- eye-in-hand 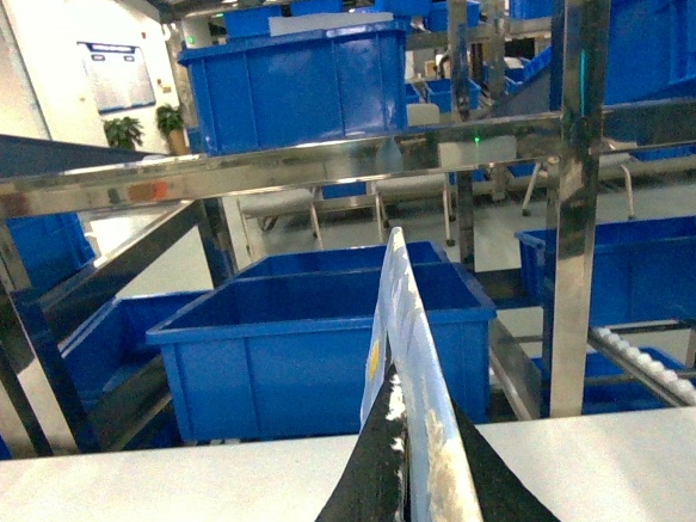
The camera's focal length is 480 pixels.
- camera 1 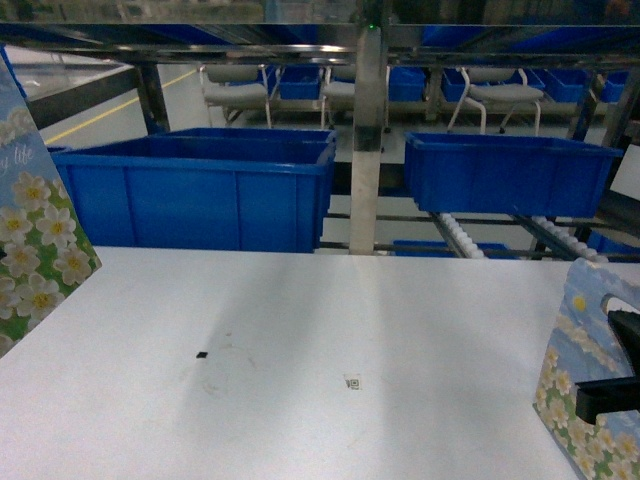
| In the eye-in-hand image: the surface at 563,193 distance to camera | 468 millimeters |
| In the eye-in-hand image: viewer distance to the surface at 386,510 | 62 millimeters |
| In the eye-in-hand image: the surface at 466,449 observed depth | 71 millimeters |
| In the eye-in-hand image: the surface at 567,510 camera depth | 450 millimeters |
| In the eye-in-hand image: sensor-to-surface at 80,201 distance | 515 millimeters |
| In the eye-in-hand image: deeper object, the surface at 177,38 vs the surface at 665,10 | The surface at 177,38 |
